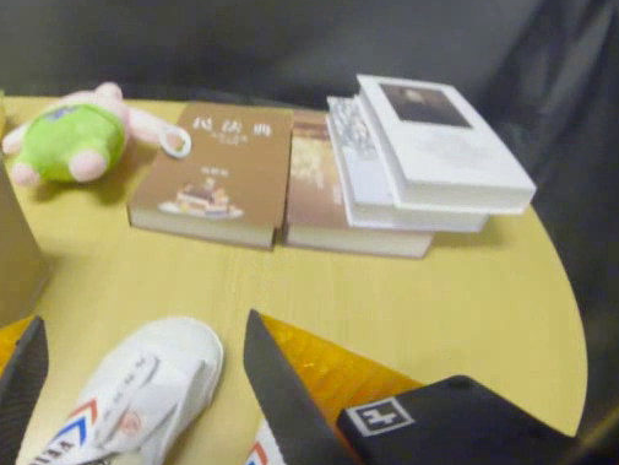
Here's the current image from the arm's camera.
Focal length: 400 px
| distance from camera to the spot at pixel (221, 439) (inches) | 10.3 |
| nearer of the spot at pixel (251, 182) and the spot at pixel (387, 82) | spot at pixel (251, 182) |
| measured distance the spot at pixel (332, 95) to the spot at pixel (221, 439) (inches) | 27.5 |
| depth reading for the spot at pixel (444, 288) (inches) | 16.0 |
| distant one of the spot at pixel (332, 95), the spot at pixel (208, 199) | spot at pixel (332, 95) |
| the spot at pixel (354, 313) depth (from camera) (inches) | 14.6 |
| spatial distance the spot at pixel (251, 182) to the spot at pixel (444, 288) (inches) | 9.9 |
